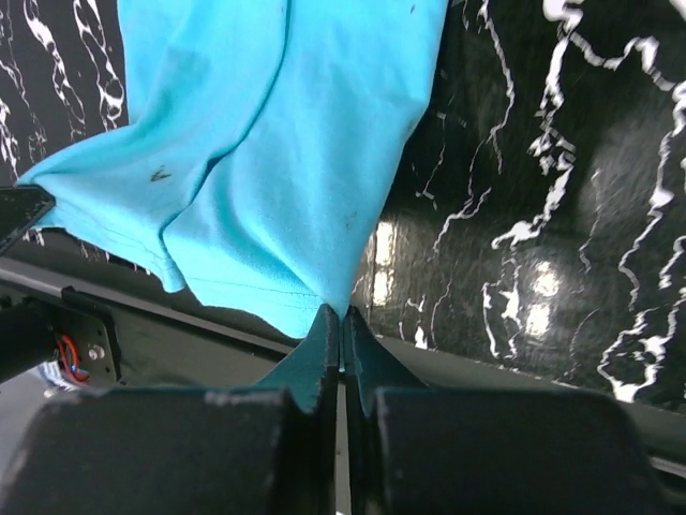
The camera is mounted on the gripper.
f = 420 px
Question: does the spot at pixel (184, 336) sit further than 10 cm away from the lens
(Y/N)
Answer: Y

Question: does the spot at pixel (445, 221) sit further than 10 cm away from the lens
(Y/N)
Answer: Y

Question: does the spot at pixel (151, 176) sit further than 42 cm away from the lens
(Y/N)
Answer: N

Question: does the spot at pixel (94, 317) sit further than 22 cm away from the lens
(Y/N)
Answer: Y

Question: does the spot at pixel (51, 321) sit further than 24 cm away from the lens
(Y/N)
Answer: Y

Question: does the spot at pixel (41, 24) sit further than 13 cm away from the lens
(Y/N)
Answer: Y

